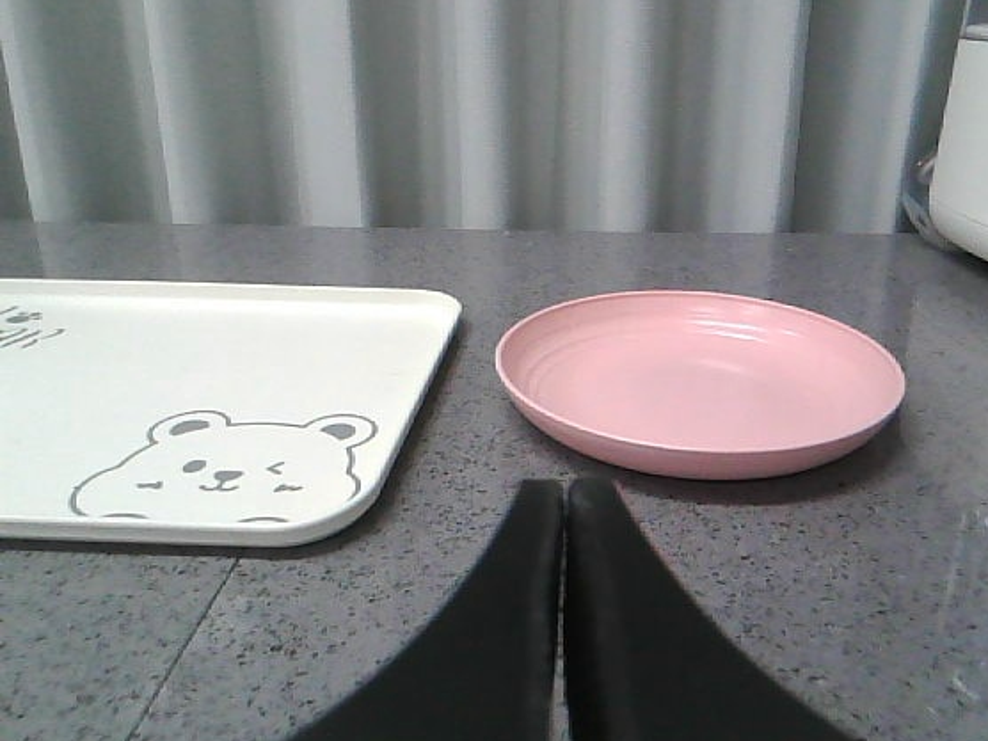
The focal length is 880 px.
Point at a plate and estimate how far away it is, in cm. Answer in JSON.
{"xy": [669, 382], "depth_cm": 45.3}
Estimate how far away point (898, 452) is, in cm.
40.3
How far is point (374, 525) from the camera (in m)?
0.345
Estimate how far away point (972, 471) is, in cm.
38.7
